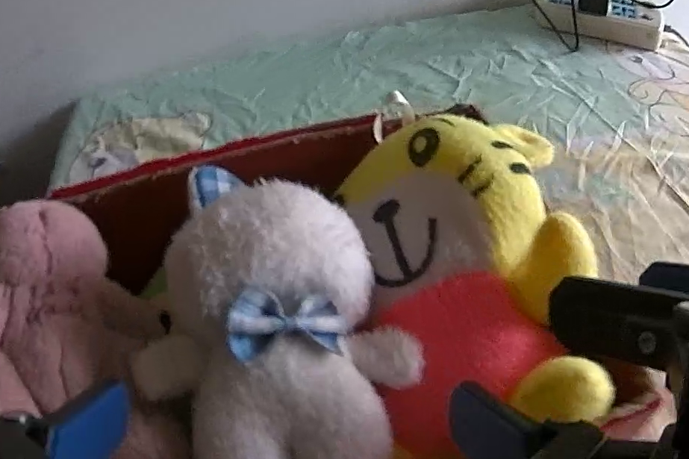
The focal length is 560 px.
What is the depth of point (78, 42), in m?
0.579
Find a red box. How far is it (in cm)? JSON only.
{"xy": [248, 148], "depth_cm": 27.6}
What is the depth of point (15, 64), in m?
0.579
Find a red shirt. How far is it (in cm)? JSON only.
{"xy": [466, 347], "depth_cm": 19.2}
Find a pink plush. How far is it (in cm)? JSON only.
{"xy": [31, 309], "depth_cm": 20.0}
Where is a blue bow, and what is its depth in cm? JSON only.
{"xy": [286, 321], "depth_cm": 18.0}
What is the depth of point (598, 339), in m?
0.128
